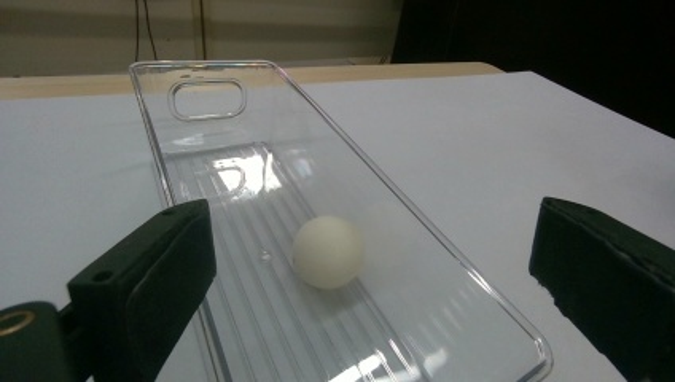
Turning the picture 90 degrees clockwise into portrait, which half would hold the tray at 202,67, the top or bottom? Top.
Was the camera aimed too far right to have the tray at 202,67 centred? Yes.
